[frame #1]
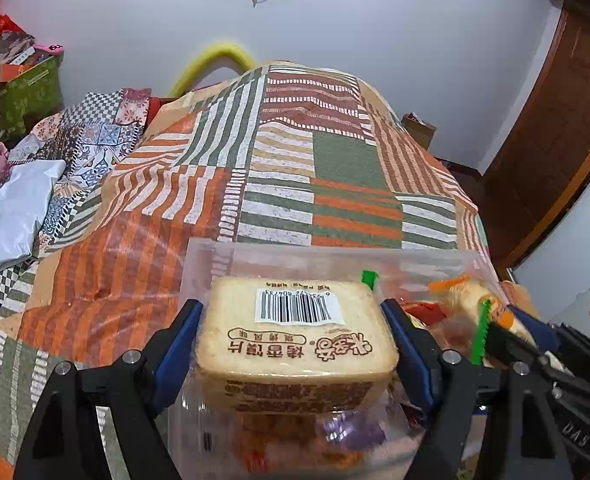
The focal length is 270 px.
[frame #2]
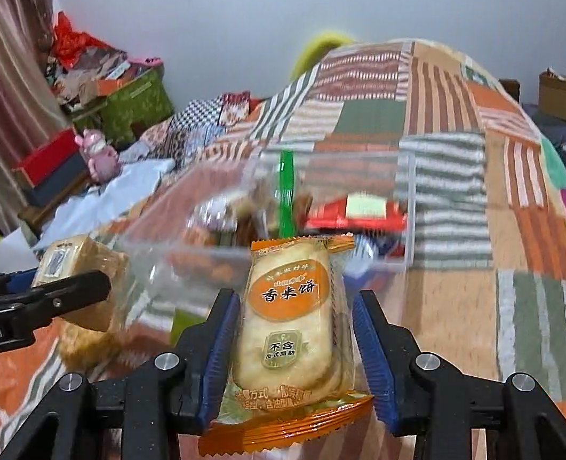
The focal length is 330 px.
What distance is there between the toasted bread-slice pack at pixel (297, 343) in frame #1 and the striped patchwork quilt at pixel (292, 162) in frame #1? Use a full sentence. As the crow flies, the toasted bread-slice pack at pixel (297, 343) in frame #1 to the striped patchwork quilt at pixel (292, 162) in frame #1 is 28.9 cm.
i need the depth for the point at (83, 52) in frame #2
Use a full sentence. The estimated depth of the point at (83, 52) in frame #2 from the camera is 160.5 cm.
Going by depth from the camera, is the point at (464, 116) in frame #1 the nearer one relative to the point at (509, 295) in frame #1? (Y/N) N.
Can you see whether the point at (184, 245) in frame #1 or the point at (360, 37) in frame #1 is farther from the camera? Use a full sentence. For the point at (184, 245) in frame #1 versus the point at (360, 37) in frame #1, the deeper object is the point at (360, 37) in frame #1.
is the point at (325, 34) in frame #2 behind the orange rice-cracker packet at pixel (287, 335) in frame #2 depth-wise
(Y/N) Y.
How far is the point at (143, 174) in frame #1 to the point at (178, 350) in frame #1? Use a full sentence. Taking depth into account, the point at (143, 174) in frame #1 and the point at (178, 350) in frame #1 are 28.3 cm apart.
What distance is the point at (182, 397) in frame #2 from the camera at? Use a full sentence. The camera sees the point at (182, 397) in frame #2 at a depth of 6.9 cm.
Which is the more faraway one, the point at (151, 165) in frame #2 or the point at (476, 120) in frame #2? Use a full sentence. Between the point at (151, 165) in frame #2 and the point at (476, 120) in frame #2, the one lying at greater depth is the point at (151, 165) in frame #2.
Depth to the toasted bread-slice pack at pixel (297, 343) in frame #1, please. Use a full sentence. In camera coordinates, the toasted bread-slice pack at pixel (297, 343) in frame #1 has a depth of 8.5 cm.
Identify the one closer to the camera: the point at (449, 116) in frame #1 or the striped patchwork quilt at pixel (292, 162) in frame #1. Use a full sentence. The point at (449, 116) in frame #1 and the striped patchwork quilt at pixel (292, 162) in frame #1 differ in depth, and the closer of them is the striped patchwork quilt at pixel (292, 162) in frame #1.
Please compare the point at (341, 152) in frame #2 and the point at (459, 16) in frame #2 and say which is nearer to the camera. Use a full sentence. Comparing the point at (341, 152) in frame #2 and the point at (459, 16) in frame #2, the smaller distance from the camera belongs to the point at (341, 152) in frame #2.
